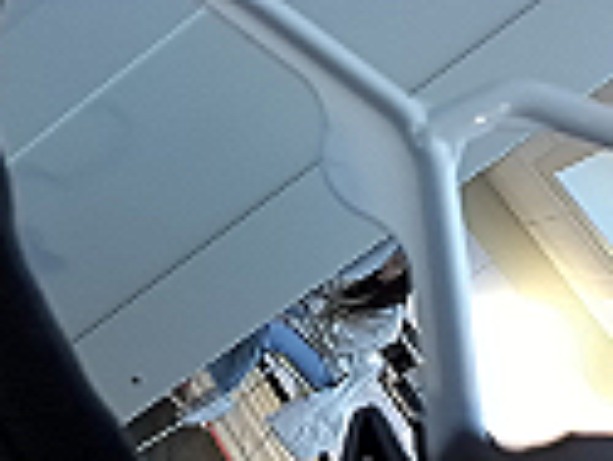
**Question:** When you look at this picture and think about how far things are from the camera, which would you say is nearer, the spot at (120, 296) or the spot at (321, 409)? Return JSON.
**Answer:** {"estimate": "spot at (120, 296)"}

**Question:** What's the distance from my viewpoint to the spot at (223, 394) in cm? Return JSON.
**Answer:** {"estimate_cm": 221.7}

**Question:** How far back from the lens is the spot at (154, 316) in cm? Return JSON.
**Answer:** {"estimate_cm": 47.7}

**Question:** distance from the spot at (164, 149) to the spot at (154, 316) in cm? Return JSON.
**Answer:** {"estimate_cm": 17.9}

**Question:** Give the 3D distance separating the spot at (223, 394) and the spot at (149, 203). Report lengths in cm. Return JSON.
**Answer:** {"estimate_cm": 198.3}

